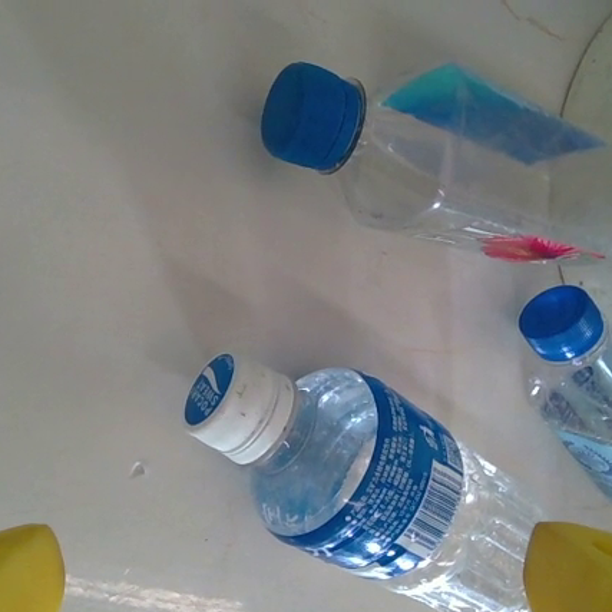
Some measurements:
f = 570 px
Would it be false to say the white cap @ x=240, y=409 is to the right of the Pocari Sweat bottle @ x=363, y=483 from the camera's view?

Yes

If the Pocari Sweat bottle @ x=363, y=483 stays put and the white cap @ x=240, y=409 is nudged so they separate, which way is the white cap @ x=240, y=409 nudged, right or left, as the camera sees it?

Left

